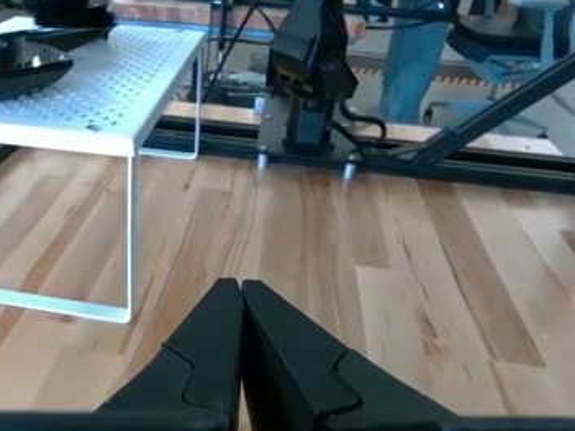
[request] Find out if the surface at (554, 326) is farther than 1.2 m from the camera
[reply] No.
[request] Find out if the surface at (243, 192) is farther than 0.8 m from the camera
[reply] No.
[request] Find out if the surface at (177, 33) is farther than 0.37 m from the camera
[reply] Yes.
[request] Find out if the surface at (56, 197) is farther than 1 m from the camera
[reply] No.
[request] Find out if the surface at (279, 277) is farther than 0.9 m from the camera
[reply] No.
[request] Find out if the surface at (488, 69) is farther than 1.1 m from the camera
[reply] Yes.
